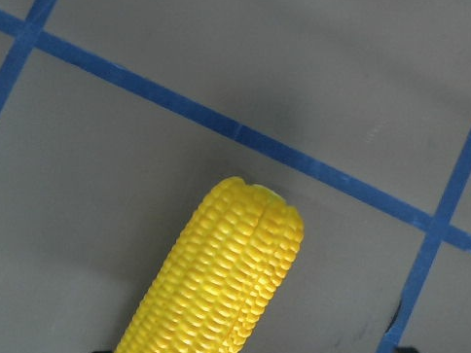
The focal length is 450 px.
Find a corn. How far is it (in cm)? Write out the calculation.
Pixel: (227, 264)
Opposite edges: (152, 285), (245, 340)
Apparent span = √((245 − 152)² + (340 − 285)²) = 108 px
True span ≈ 4.8 cm
Depth = focal length × true span / apparent span = 450 × 4.8 / 108 = 20.0 cm
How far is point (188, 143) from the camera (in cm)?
23.3
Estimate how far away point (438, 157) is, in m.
0.246
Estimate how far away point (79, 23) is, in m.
0.229
